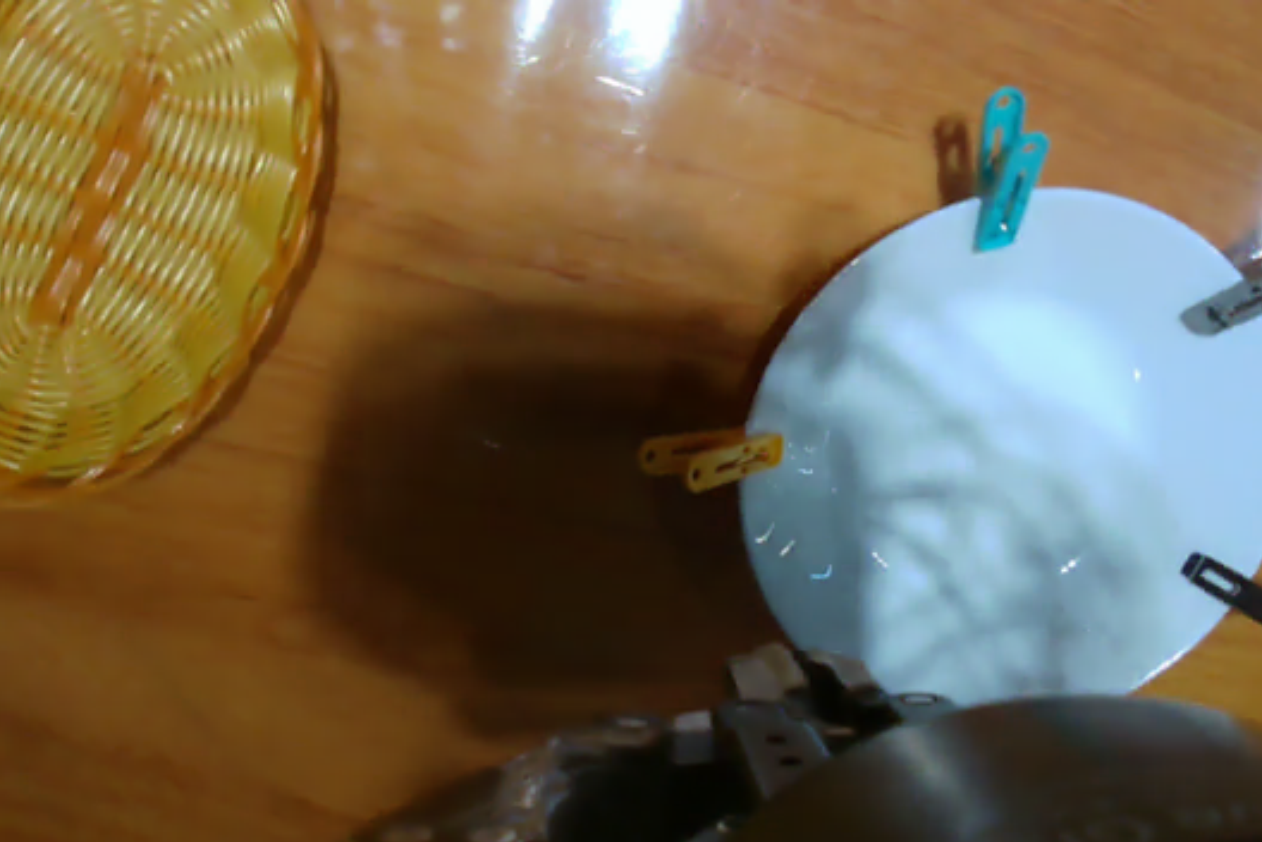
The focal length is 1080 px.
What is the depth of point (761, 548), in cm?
40.3
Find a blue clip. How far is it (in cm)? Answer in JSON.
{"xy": [1000, 168], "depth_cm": 34.5}
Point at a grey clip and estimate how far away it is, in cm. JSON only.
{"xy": [1260, 276], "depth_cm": 36.9}
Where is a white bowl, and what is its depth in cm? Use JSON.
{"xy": [1024, 479], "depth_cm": 42.6}
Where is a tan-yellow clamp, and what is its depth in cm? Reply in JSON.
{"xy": [708, 458], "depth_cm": 36.1}
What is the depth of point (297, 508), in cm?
41.9
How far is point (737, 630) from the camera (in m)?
0.438
